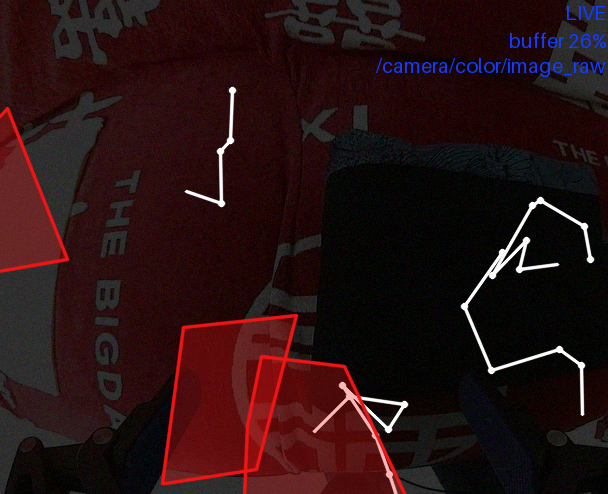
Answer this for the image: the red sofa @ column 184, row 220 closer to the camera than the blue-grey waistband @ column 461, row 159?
No

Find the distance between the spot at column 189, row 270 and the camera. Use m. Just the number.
0.29

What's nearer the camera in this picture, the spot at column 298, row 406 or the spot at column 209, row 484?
spot at column 298, row 406

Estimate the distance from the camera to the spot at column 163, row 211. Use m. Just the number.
0.30

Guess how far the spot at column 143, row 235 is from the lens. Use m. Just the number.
0.30

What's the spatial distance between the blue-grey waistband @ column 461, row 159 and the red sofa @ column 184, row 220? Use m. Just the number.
0.26

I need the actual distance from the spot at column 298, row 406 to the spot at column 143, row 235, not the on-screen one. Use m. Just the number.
0.23

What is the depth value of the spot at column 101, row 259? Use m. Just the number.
0.29

